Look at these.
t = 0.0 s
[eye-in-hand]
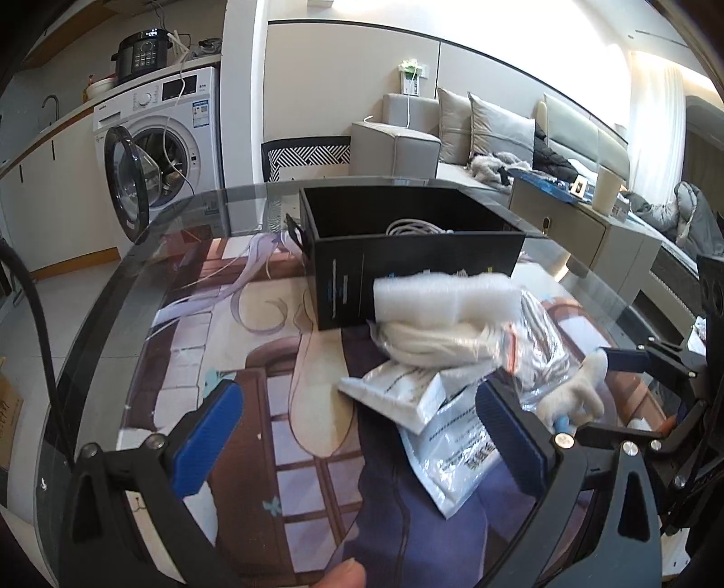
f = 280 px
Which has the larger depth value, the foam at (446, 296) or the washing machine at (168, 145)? The washing machine
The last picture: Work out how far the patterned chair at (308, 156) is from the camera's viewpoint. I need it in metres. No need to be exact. 1.47 m
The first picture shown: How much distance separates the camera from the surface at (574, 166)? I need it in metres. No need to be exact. 1.35 m
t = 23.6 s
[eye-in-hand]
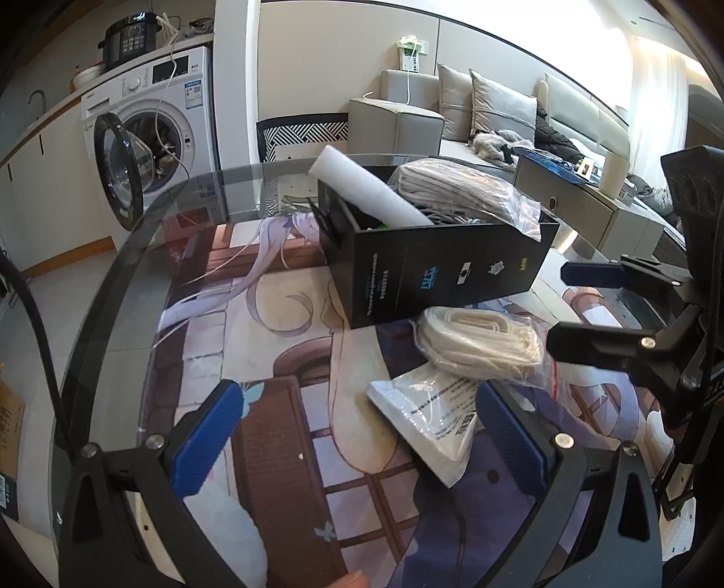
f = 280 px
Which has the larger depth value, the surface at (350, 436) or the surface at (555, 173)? The surface at (555, 173)
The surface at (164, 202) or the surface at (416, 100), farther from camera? The surface at (416, 100)
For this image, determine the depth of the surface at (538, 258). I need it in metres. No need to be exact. 0.20 m
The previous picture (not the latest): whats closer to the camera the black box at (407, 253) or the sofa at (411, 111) The black box
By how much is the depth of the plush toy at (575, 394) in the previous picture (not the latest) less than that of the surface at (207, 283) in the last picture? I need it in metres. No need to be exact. 0.09 m
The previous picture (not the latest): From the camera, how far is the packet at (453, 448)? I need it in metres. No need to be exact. 0.13 m
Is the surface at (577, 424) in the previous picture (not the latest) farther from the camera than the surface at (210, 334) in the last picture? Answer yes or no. No
